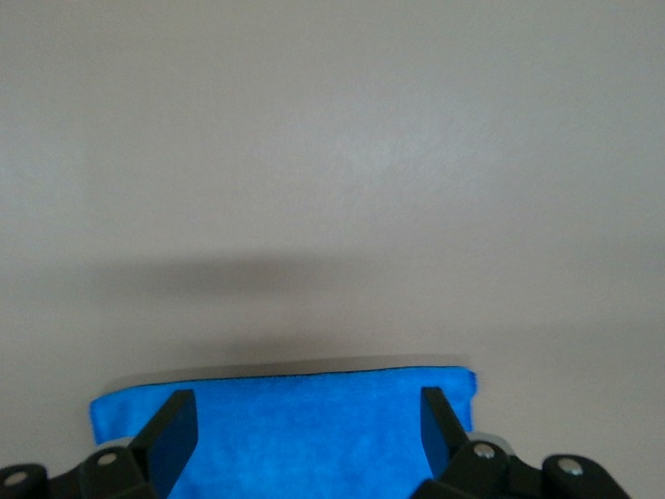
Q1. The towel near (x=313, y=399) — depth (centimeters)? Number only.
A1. 31.2

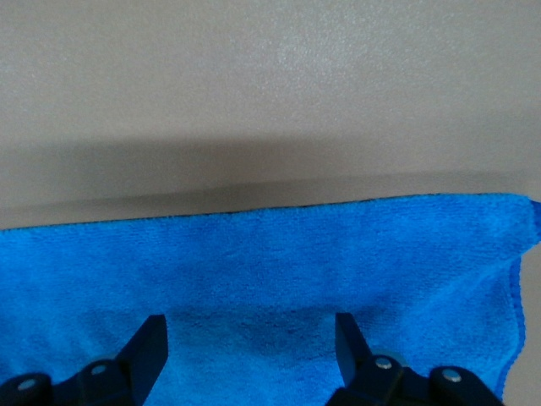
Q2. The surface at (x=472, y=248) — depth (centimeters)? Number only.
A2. 13.6

